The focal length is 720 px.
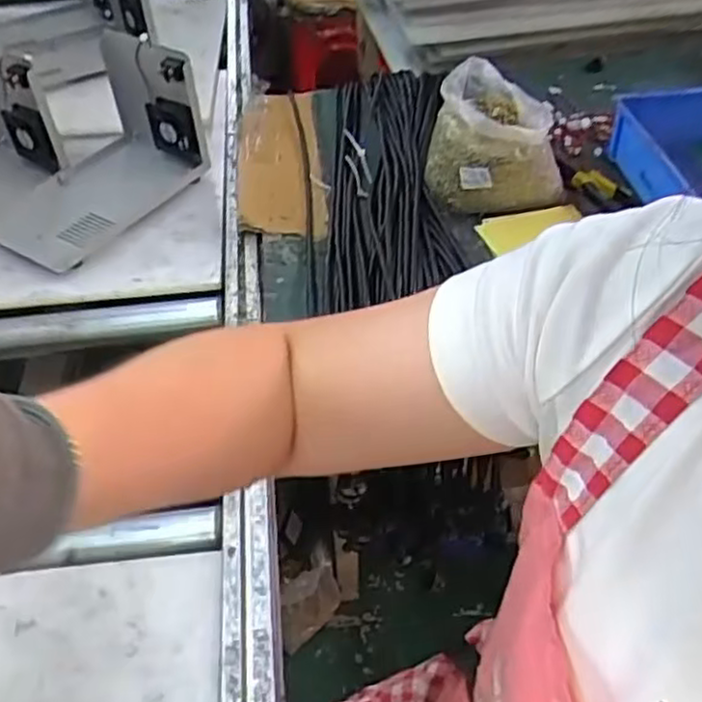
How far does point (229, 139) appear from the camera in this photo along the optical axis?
1116mm

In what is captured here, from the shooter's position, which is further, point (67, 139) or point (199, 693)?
point (67, 139)

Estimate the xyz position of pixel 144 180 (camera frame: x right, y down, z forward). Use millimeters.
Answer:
(-290, -239, 1017)

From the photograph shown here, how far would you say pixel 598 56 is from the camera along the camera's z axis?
1260 millimetres

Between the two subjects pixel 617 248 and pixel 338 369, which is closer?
pixel 617 248

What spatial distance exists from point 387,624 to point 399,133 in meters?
0.870

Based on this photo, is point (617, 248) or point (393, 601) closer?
point (617, 248)

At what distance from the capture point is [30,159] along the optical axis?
1036 millimetres

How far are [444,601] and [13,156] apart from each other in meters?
1.038

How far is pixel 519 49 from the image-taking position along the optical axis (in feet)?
4.080

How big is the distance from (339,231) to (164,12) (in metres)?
0.752

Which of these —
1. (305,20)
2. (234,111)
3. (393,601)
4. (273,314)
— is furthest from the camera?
(305,20)

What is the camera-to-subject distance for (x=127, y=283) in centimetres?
89.9

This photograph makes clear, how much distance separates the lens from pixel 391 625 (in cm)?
133.6

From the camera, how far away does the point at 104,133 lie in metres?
1.163

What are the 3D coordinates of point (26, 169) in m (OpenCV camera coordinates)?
(-0.468, -0.262, 1.045)

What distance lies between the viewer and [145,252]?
926mm

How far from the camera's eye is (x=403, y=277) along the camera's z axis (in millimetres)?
870

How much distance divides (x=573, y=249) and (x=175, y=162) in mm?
856

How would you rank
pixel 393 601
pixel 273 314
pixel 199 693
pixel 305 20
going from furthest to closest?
pixel 305 20, pixel 393 601, pixel 273 314, pixel 199 693

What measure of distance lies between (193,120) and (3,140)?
0.962 ft

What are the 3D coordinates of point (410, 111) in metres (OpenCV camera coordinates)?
(0.094, -0.381, 1.153)

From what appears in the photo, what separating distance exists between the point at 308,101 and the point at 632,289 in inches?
41.00
